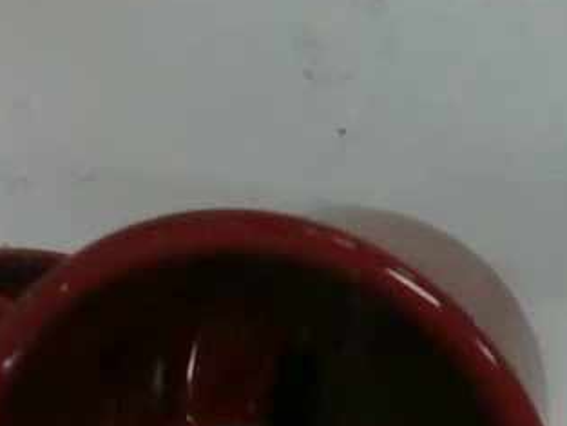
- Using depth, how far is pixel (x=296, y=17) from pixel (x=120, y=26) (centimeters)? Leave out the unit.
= 4.2
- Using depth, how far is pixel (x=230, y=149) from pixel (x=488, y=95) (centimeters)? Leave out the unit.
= 5.9
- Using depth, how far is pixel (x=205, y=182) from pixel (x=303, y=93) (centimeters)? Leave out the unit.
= 3.1
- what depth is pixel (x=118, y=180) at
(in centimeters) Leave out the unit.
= 25.6
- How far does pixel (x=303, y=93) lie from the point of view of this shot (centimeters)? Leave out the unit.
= 24.2
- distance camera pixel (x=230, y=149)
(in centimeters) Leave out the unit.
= 24.7
